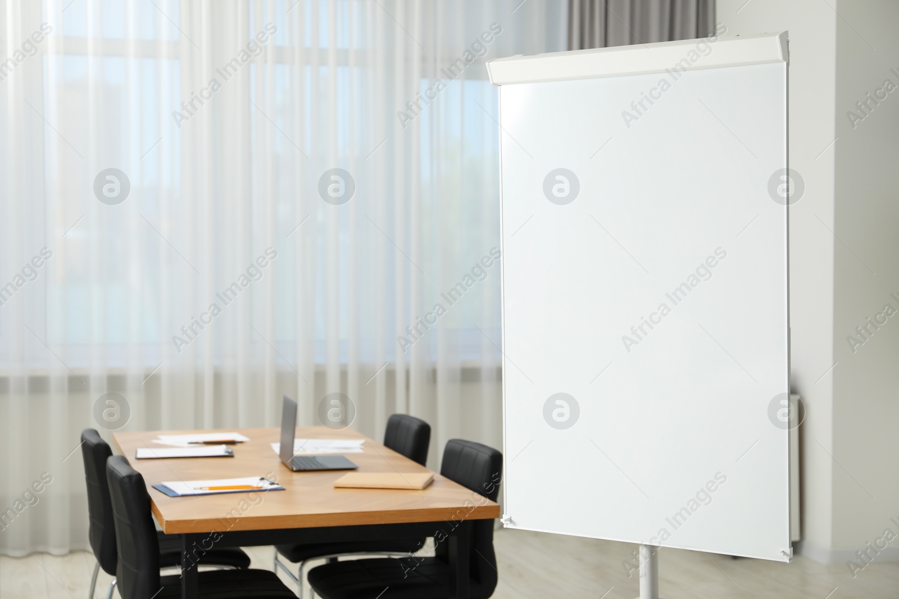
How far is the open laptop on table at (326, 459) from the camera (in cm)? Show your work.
Edge pixels: (284, 396), (354, 469)
Actual size ≈ 36.6 cm
Size in the image = √((354 − 284)² + (469 − 396)²) = 101 px
Focal length ≈ 860 px
Depth = focal length × actual size ÷ size in the image = 860 × 36.6 ÷ 101 = 311.6 cm
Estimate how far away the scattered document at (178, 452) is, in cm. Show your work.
Edge pixels: (135, 452), (233, 450)
Actual size ≈ 37.4 cm
Size in the image = √((233 − 135)² + (452 − 450)²) = 98 px
Depth = focal length × actual size ÷ size in the image = 860 × 37.4 ÷ 98 = 328.2 cm
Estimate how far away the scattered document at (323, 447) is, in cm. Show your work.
Edge pixels: (271, 446), (362, 446)
Actual size ≈ 36.6 cm
Size in the image = 362 − 271 = 91 px
Depth = focal length × actual size ÷ size in the image = 860 × 36.6 ÷ 91 = 345.9 cm
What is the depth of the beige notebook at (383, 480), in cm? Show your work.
Edge pixels: (334, 481), (432, 481)
Actual size ≈ 31.5 cm
Size in the image = 432 − 334 = 98 px
Depth = focal length × actual size ÷ size in the image = 860 × 31.5 ÷ 98 = 276.4 cm
